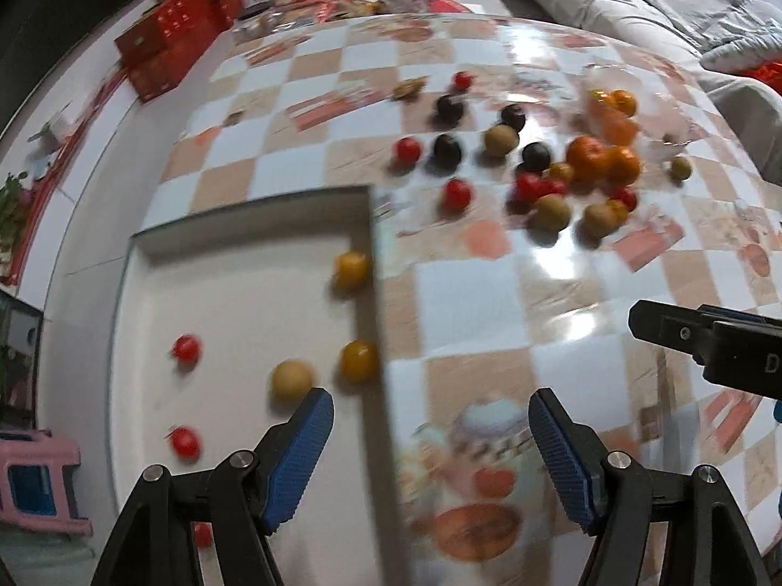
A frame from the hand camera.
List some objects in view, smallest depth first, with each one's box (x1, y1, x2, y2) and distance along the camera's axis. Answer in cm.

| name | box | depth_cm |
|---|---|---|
| red cherry tomato | [193, 522, 213, 549] | 14.1 |
| red cherry tomato | [168, 426, 202, 463] | 14.9 |
| brown round fruit | [271, 360, 315, 402] | 16.0 |
| red cherry tomato | [171, 334, 202, 365] | 17.0 |
| brown round fruit | [340, 340, 379, 383] | 17.6 |
| brown round fruit | [335, 251, 370, 291] | 19.0 |
| brown round fruit | [531, 194, 572, 233] | 20.9 |
| brown round fruit | [582, 203, 620, 240] | 21.1 |
| red cherry tomato | [443, 178, 474, 213] | 21.6 |
| brown round fruit | [566, 135, 610, 184] | 21.9 |
| red cherry tomato | [513, 173, 542, 204] | 21.9 |
| red cherry tomato | [610, 187, 638, 212] | 22.1 |
| red cherry tomato | [540, 178, 567, 197] | 22.1 |
| red cherry tomato | [394, 137, 422, 166] | 22.9 |
| brown round fruit | [483, 124, 519, 158] | 23.1 |
| brown round fruit | [670, 156, 693, 181] | 23.9 |
| red cherry tomato | [453, 71, 474, 92] | 26.8 |

